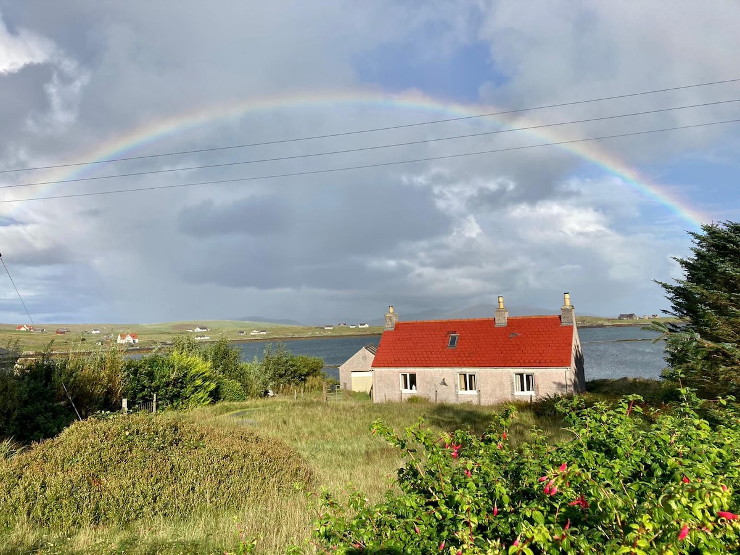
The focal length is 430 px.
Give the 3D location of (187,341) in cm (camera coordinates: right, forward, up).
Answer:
(-1441, 3372, -508)

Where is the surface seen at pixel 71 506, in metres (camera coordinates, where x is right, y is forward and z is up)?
(-5.19, 7.45, -3.99)

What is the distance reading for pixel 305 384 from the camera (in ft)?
155

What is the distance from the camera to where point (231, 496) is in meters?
8.62

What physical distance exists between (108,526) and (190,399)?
63.8 feet

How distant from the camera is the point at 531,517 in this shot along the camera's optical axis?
3.54m

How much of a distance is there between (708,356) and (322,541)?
50.7ft

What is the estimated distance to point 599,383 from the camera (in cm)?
3794

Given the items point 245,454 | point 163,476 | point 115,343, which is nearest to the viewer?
point 163,476

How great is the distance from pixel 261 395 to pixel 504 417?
36801 mm

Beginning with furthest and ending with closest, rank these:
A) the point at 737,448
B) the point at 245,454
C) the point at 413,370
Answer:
the point at 413,370 > the point at 245,454 > the point at 737,448

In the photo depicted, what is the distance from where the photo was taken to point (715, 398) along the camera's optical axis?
1205 cm

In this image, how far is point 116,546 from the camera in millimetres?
6000

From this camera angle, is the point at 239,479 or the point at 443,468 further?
the point at 239,479

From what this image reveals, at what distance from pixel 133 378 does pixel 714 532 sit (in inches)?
981

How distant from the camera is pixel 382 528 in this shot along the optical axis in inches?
143

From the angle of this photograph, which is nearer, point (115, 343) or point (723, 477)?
point (723, 477)

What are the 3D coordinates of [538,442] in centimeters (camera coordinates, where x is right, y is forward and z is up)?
(189, 478, -184)

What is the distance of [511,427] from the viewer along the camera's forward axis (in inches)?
685

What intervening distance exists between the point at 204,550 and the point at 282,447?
6.02 metres

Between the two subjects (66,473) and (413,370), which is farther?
(413,370)

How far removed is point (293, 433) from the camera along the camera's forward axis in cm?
1709

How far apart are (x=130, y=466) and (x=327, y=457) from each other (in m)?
5.82
